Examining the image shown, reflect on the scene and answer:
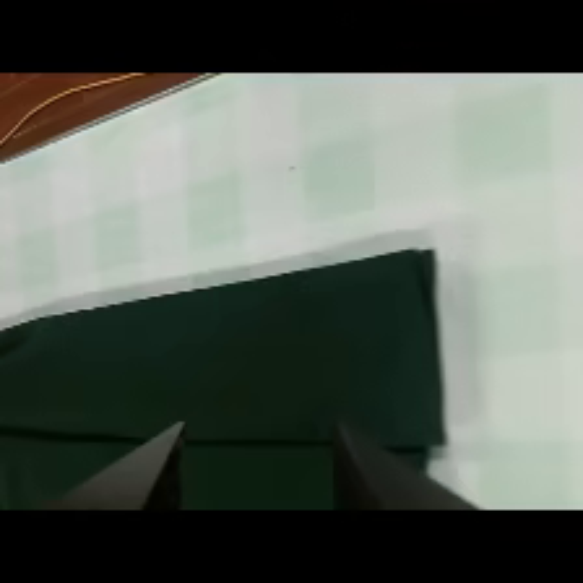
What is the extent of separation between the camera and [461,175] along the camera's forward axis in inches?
11.11

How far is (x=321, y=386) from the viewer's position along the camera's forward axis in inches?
12.36

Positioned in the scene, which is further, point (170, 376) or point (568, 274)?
point (170, 376)

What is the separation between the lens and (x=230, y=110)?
350 millimetres

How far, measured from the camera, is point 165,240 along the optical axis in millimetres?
380

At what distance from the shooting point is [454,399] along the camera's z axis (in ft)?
0.946

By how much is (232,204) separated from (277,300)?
6.6 centimetres

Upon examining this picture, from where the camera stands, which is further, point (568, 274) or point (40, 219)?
point (40, 219)

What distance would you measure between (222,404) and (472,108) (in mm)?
201

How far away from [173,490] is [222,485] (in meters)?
0.176

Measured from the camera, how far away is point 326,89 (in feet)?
1.042

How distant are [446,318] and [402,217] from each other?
5.5 cm

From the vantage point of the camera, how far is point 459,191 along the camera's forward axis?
0.283 meters

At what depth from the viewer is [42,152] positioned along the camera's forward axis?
437 millimetres

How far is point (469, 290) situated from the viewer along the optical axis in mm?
282

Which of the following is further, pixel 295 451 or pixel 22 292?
pixel 22 292

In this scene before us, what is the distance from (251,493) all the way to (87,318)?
16.4cm

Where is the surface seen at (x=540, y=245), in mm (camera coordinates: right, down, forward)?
(127, -35, 266)

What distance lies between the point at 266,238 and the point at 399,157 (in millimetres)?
85

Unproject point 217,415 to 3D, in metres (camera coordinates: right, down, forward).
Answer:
(-0.021, 0.053, 0.347)

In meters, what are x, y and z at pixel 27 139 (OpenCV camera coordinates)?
(-0.168, -0.138, 0.445)
